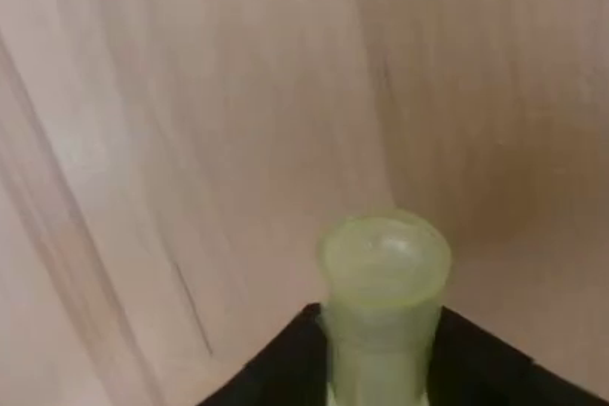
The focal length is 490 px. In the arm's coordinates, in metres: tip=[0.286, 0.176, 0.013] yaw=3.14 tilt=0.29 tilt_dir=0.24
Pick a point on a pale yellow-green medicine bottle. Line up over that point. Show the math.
Pale yellow-green medicine bottle: at (385, 384)
Going straight down, the gripper lands at: (382, 327)
Offset right in the image ≈ 0.004 m
Offset up in the image ≈ -0.004 m
Image right, in the arm's axes = (cos(yaw), sin(yaw)) = (cos(3.14), sin(3.14)) = (-1.000, 0.002)
Image up, in the arm's axes = (-sin(yaw), cos(yaw)) = (-0.002, -1.000)
Move = offset right · image right + offset up · image up = 0.004 · (-1.000, 0.002) + (-0.004) · (-0.002, -1.000) = (-0.004, 0.004) m
Target = tip + move = (0.286, 0.176) + (-0.004, 0.004) = (0.282, 0.180) m
Distance to move = √((-0.004)² + 0.004²) = 0.006 m
Lined up before moving (within 0.02 m)? 0.006 < 0.02, so yes
